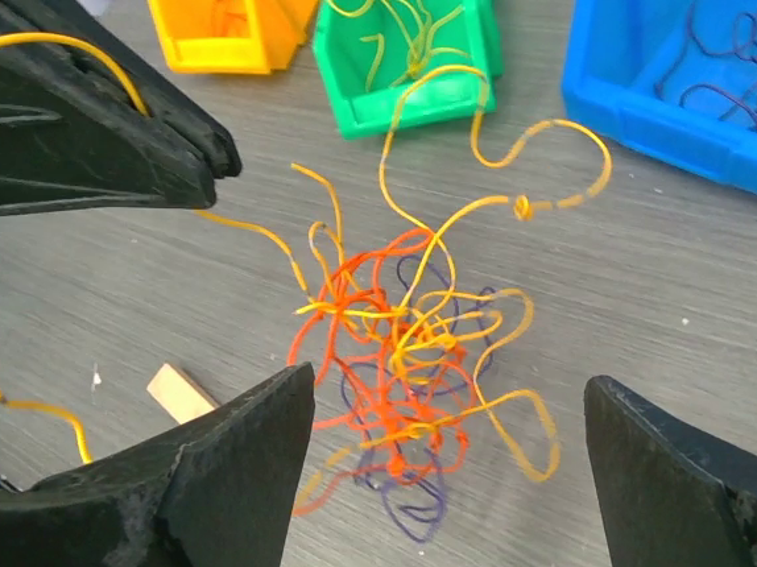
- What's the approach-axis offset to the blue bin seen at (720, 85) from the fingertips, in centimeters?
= 27.9
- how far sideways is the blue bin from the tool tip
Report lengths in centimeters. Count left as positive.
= -17.7
